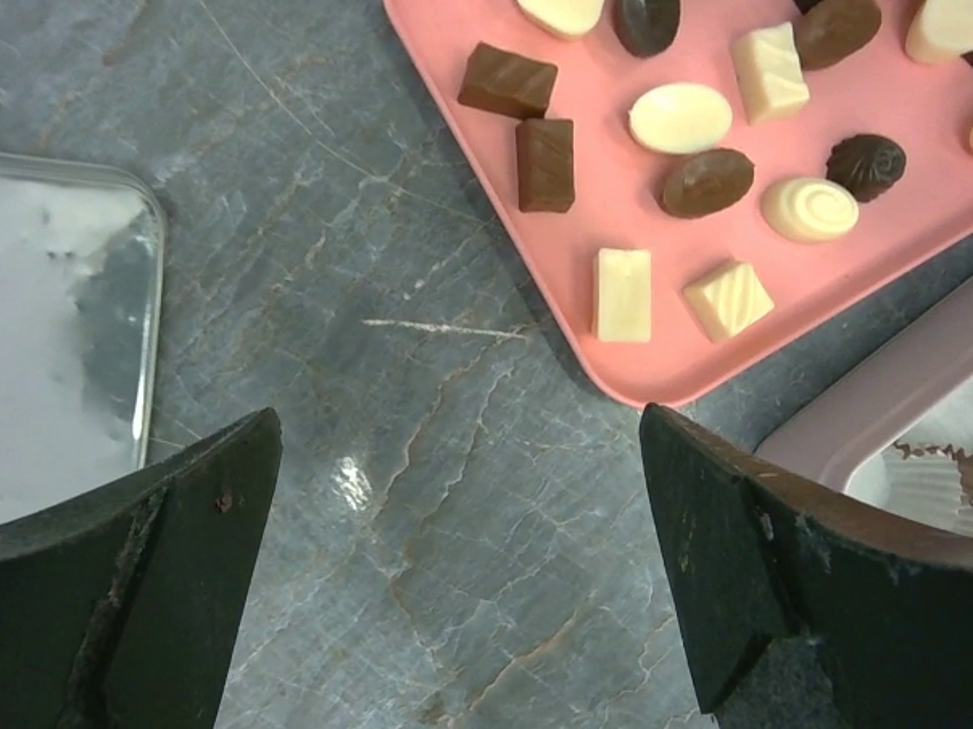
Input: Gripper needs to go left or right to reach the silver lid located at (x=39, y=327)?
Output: Left.
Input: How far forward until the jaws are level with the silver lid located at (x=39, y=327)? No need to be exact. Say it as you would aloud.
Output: Eight centimetres.
